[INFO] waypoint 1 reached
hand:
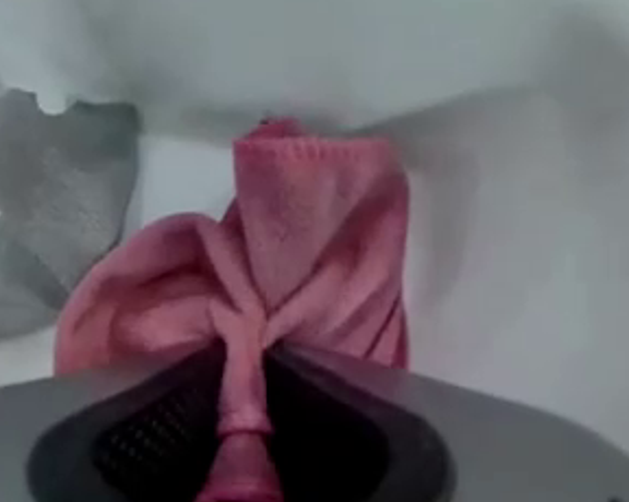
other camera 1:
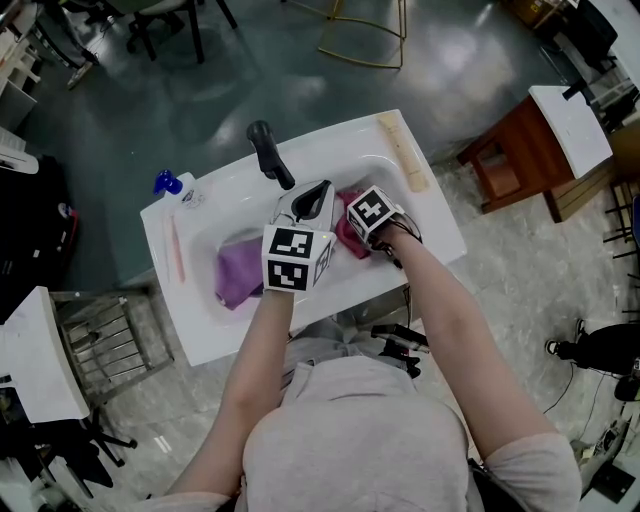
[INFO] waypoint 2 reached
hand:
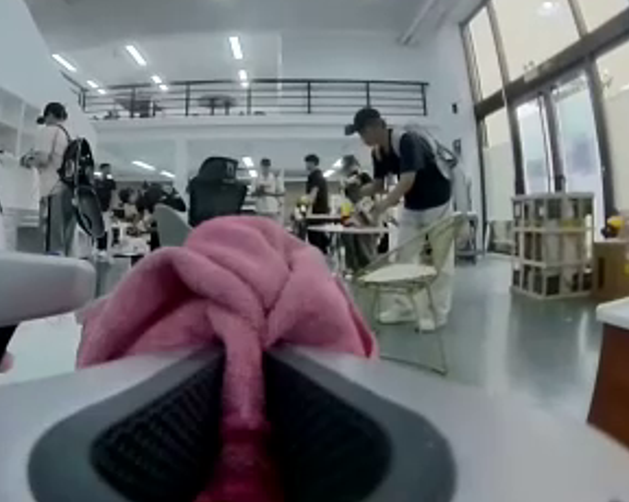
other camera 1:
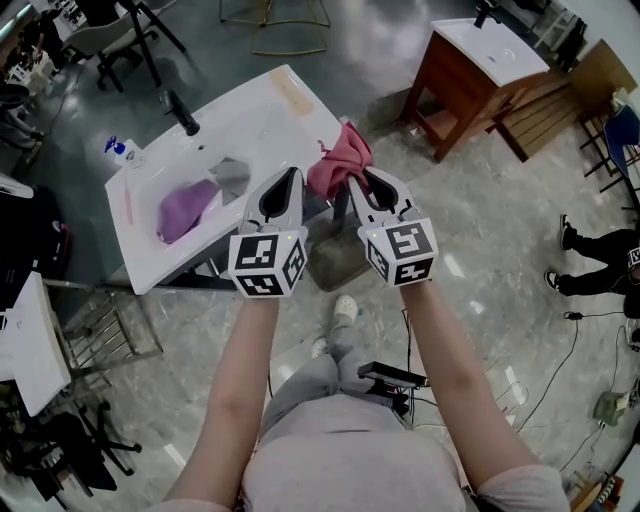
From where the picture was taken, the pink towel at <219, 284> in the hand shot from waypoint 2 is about 4.2 inches away.
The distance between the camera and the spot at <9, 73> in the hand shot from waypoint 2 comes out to 82.6 inches.
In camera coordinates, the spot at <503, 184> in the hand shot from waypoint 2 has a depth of 196.6 inches.
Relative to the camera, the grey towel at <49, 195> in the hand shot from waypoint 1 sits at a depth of 4.6 inches.
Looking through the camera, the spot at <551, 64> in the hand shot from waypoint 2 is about 137.0 inches away.
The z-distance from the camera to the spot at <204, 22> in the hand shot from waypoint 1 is 4.1 inches.
